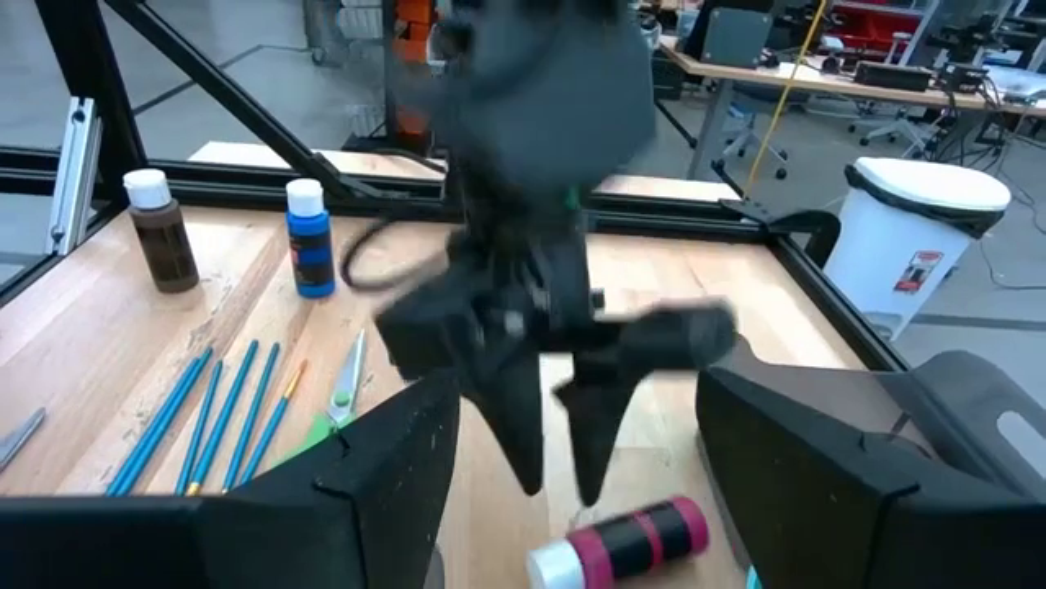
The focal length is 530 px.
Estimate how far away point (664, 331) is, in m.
0.194
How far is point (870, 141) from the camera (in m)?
4.060
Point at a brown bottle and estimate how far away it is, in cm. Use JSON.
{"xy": [154, 210], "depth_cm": 40.4}
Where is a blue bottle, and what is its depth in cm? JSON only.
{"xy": [306, 213], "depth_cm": 41.7}
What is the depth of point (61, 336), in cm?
39.0
